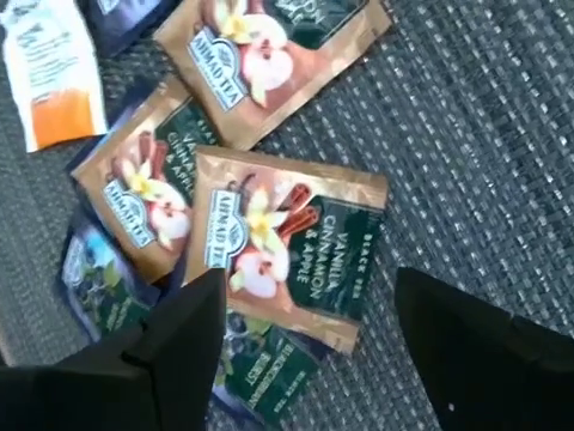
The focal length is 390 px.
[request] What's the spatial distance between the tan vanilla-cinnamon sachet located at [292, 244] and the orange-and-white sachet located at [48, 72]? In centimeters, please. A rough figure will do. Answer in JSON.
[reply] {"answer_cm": 16}
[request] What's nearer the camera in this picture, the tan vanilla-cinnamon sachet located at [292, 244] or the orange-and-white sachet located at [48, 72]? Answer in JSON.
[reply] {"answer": "tan vanilla-cinnamon sachet"}
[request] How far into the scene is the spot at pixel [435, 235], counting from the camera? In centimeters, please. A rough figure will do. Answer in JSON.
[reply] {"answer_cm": 13}
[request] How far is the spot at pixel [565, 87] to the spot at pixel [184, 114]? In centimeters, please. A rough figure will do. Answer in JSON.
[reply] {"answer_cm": 14}
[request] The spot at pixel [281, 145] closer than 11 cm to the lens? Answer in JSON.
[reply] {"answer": false}
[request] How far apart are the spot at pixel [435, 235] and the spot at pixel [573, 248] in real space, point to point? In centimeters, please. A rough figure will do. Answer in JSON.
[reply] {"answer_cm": 4}
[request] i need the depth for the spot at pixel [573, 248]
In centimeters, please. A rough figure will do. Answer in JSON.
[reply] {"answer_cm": 11}
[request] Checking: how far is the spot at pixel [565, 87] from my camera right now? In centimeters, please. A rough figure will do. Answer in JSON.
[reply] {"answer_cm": 11}
